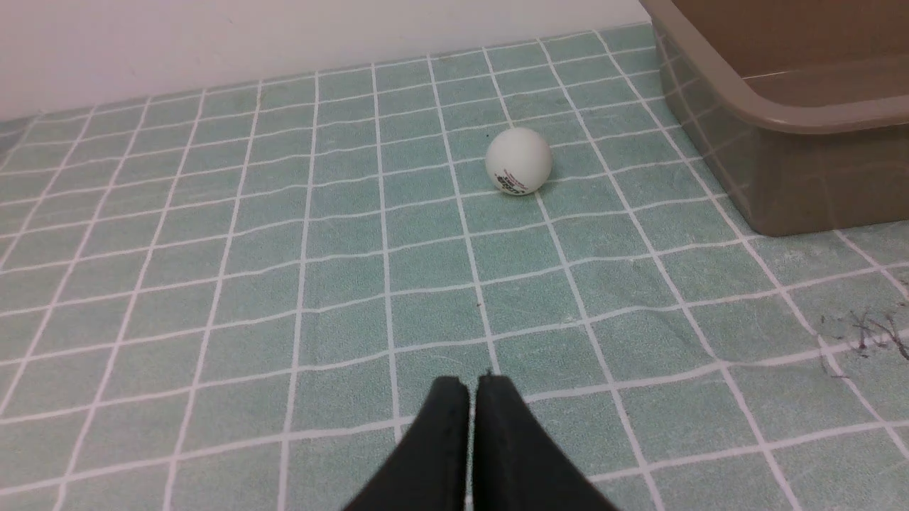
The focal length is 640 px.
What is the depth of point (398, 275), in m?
0.319
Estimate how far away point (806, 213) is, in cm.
29.8
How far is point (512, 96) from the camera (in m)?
0.443
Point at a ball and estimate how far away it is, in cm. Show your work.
Position in the image: (518, 161)
Endpoints: (492, 182), (545, 140)
Apparent size = √((545 - 492)² + (182 - 140)²) = 68 px
True size ≈ 3.7 cm
Depth = focal length · true size / apparent size = 640 · 3.7 / 68 = 34.8 cm
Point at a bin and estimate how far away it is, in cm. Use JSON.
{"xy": [780, 116], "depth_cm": 24.6}
